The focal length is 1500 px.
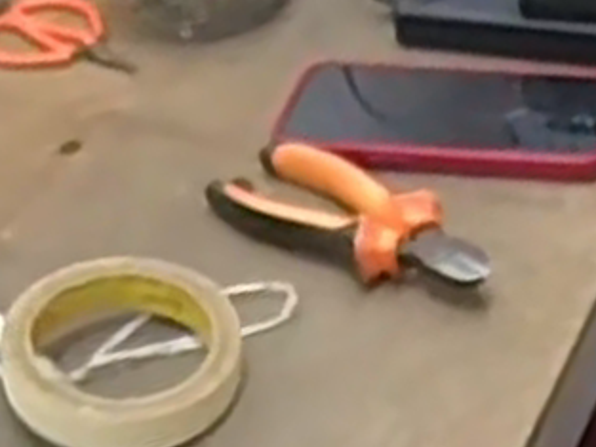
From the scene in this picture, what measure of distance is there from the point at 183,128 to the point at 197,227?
0.302 feet

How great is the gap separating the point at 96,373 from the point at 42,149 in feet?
0.601

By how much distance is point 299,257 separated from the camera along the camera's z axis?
0.682 meters

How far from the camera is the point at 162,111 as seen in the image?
79.8 cm

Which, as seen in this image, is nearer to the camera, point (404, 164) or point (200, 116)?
point (404, 164)

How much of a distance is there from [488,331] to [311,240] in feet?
0.324

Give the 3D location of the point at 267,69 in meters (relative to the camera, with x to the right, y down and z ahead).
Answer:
(-0.016, -0.082, 0.806)

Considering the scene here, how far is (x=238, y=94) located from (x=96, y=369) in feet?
0.687

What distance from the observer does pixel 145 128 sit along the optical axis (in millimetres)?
789

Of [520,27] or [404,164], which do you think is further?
[520,27]

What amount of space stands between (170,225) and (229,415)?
0.127m

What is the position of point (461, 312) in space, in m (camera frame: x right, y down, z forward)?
(0.071, 0.039, 0.647)

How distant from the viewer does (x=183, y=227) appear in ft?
2.322

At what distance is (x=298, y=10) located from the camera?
0.883 metres

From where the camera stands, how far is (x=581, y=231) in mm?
676

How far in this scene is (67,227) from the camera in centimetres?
72.7

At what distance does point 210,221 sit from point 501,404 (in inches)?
7.11

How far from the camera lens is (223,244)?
69.2 cm

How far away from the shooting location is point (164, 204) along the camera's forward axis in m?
0.728

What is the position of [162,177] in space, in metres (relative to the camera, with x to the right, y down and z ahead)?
(-0.067, -0.023, 0.748)
